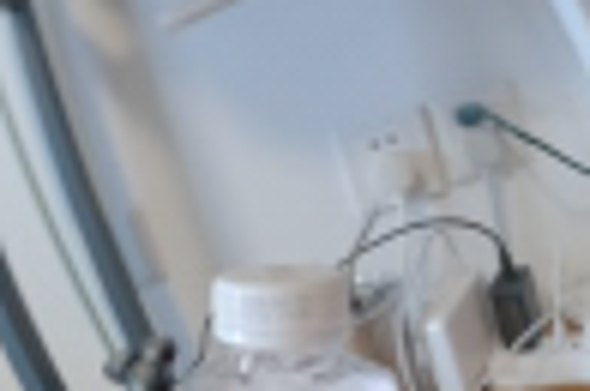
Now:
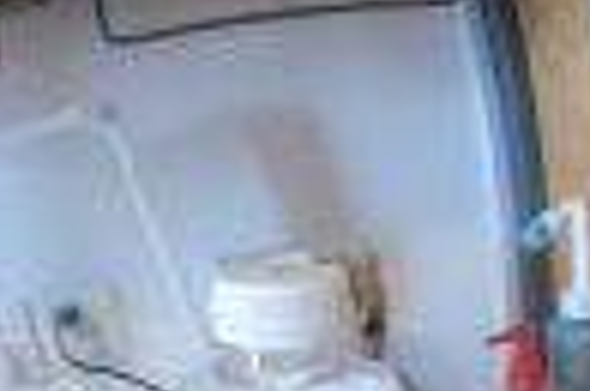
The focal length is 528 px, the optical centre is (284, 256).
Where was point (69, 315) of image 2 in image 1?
[471, 115]
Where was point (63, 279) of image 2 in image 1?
[458, 80]
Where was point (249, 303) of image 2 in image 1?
moved
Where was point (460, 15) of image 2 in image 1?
out of view
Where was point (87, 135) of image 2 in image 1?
out of view
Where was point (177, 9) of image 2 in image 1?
out of view
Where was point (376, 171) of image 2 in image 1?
out of view
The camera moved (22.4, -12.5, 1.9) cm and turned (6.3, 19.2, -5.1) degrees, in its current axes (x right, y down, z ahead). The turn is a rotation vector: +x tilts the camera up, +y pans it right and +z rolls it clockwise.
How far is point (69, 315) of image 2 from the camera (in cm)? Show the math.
Same point in image 1: (471, 115)
Lens distortion: too large to triangulate
Depth by eye ≈ 46.5 cm
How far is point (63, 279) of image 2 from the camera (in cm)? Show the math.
Same point in image 1: (458, 80)
Lens distortion: too large to triangulate
Depth by eye ≈ 47.1 cm
